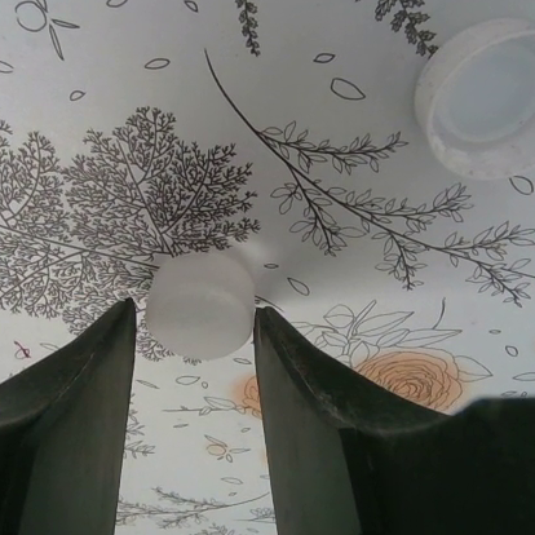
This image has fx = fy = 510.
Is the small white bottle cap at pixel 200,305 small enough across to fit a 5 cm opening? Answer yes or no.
Yes.

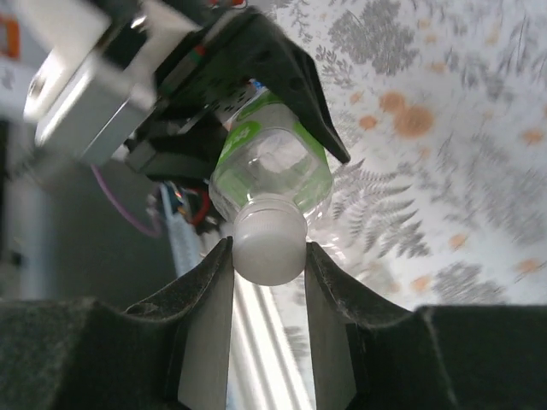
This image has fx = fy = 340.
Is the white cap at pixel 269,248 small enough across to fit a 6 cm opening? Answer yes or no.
Yes.

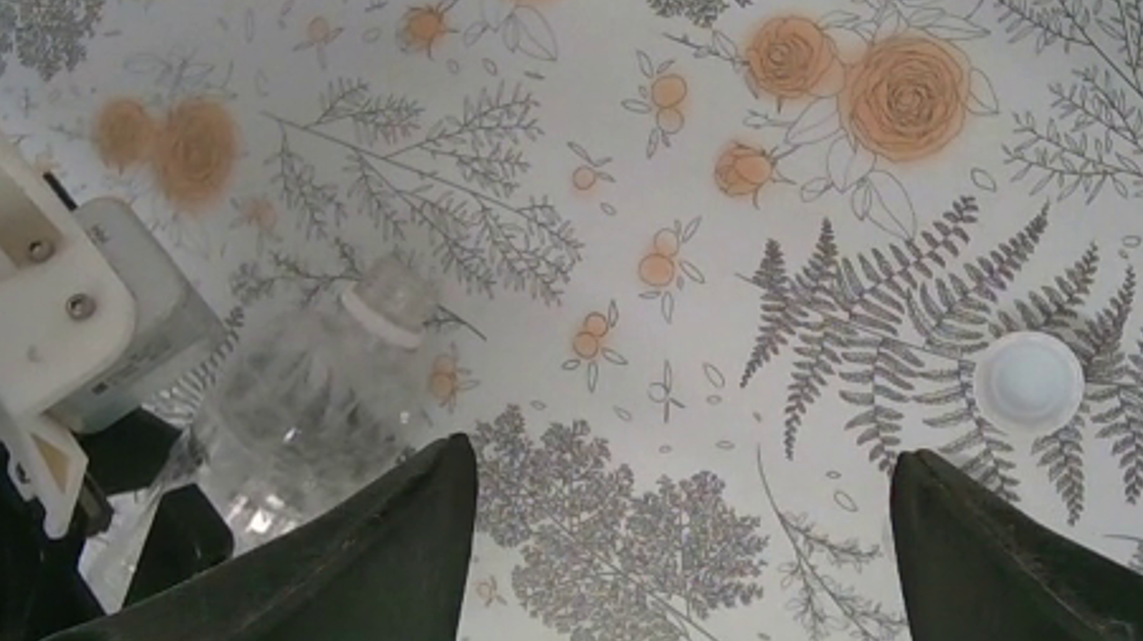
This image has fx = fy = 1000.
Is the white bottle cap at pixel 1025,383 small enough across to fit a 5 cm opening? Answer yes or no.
Yes.

